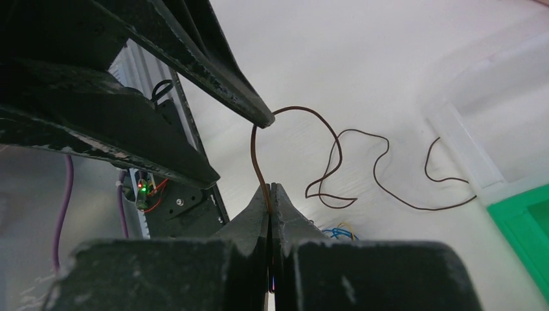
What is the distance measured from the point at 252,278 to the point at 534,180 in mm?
285

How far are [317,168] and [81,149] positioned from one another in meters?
0.293

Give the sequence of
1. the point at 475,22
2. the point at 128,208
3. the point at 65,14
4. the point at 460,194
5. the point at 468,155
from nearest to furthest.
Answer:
1. the point at 65,14
2. the point at 468,155
3. the point at 460,194
4. the point at 475,22
5. the point at 128,208

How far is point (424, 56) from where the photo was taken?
36.1 cm

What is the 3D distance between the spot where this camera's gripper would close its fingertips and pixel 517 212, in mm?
237

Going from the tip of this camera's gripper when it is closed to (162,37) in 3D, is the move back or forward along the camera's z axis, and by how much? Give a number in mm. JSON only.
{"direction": "back", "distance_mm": 64}

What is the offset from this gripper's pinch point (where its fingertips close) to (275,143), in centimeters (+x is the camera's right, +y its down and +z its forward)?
(0.5, -3.5, 24.5)

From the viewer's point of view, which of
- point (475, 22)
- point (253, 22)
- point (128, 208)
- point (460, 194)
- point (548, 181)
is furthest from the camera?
point (253, 22)

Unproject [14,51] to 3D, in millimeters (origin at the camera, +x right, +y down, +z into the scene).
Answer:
(-91, -37, 98)

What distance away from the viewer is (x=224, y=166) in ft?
1.347

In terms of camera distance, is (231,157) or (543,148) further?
(231,157)

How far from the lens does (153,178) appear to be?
1.411 ft

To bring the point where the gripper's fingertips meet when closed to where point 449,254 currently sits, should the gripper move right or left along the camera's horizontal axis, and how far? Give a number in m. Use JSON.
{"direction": "right", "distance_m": 0.022}

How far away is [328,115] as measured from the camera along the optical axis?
0.381m

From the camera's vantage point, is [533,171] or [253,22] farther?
[253,22]

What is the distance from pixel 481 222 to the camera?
287 mm

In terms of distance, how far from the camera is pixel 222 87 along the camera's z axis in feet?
0.331

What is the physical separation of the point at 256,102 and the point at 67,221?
52.9 centimetres

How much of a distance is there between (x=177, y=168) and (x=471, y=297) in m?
0.107

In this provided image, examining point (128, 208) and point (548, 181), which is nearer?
point (548, 181)

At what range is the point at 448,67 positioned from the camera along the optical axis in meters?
0.346

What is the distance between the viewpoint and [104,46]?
0.126 meters

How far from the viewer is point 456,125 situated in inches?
11.23

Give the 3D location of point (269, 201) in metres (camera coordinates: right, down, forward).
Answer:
(-0.001, 0.018, 0.112)

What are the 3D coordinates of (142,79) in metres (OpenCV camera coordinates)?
(-0.246, -0.145, 0.525)

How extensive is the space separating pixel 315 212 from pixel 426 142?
155 millimetres

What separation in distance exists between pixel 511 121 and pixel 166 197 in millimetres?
446
